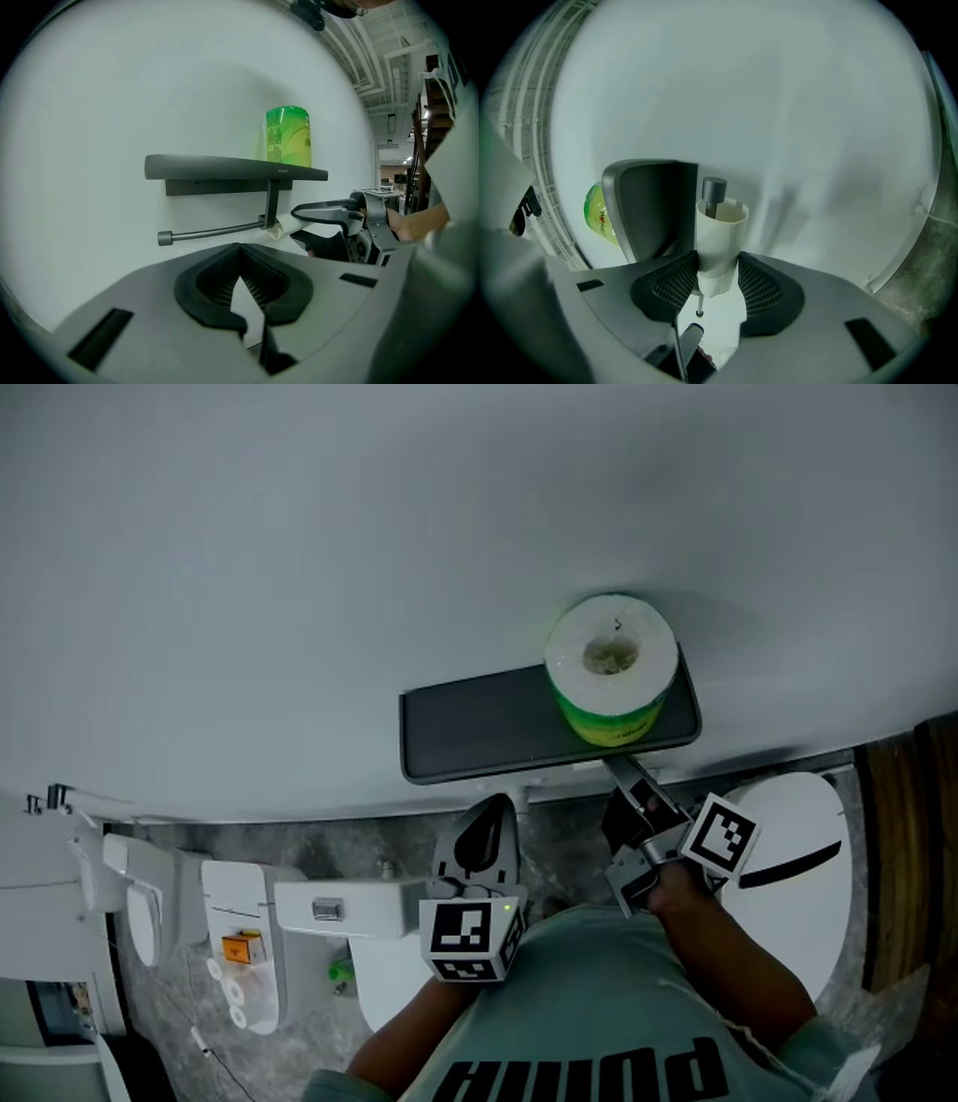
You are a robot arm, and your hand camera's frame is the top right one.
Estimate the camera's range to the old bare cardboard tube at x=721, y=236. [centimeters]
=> around 7.3 cm
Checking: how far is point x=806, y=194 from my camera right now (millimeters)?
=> around 118 mm
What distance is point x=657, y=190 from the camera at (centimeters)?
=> around 12.0 cm
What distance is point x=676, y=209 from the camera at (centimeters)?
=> around 15.5 cm
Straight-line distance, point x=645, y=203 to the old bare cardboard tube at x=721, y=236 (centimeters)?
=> around 8.2 cm
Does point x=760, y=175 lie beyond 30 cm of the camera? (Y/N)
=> N
